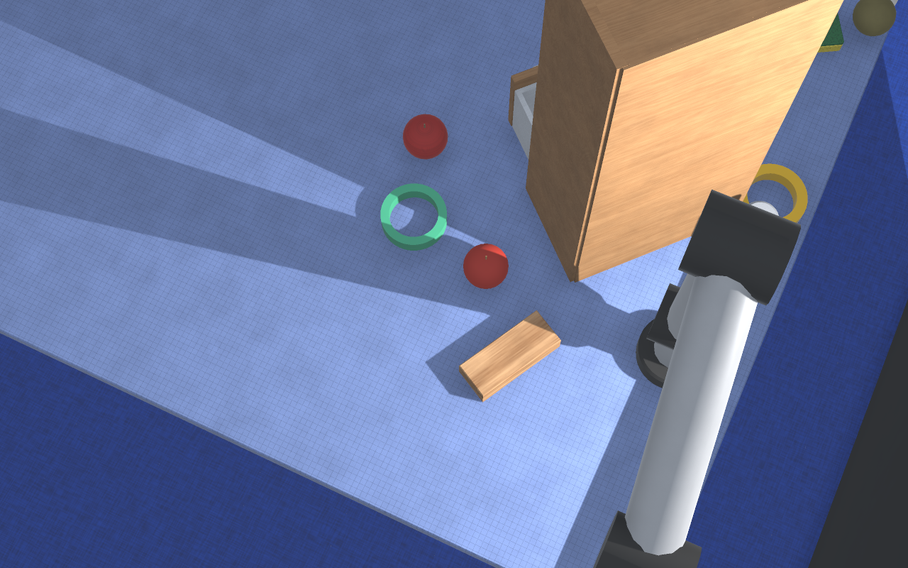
1. Could you figure out which of the ball at (874, 16) and point (679, 312) is farther away?
The ball at (874, 16).
2. I want the one farther from the camera, point (880, 469) or the block at (509, 356).
Point (880, 469).
3. Please compute the straight-line distance between point (679, 312) and the ball at (874, 16).
0.76 metres.
4. Can you tell how far point (87, 104) is from the camera?
2.08 metres.
5. which one closer to camera, point (530, 204) or point (772, 447)?
Point (530, 204).
6. Along the viewing direction, how far away is point (602, 257)?
1.91 metres.
7. Please report the distance between the lens and point (653, 373).
1.88 metres.
